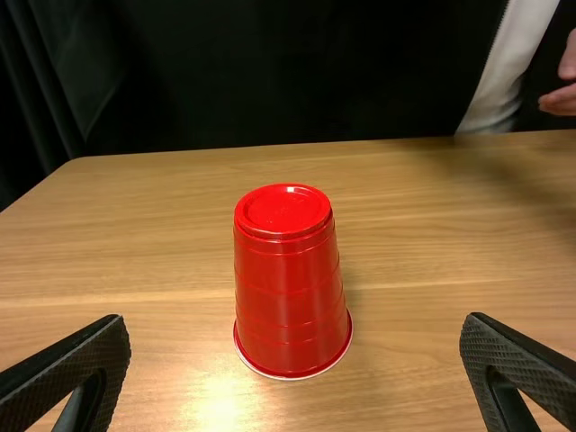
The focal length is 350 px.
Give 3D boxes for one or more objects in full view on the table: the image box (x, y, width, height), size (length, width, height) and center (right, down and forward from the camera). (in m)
1. red plastic cup: [233, 184, 119, 196]; [0.074, 0.072, 0.112]; [0.002, 0.049, 0.243] m

